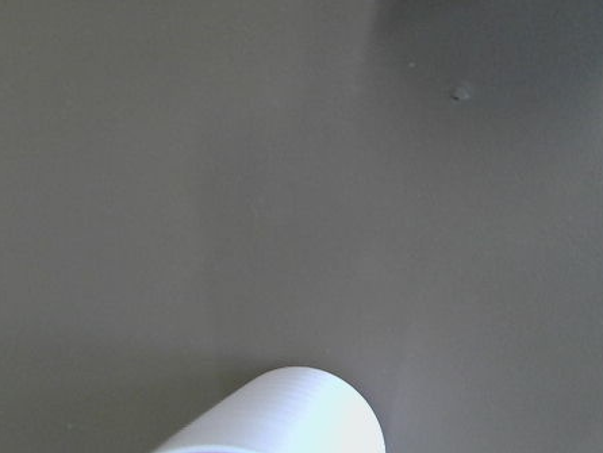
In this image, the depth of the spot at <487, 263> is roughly 205 millimetres.
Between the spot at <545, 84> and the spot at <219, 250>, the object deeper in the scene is the spot at <219, 250>.
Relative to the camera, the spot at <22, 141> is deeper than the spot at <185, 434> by 76 millimetres.
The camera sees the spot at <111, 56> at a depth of 225 millimetres.
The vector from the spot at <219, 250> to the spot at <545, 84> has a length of 123 millimetres.
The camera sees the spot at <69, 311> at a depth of 241 millimetres.
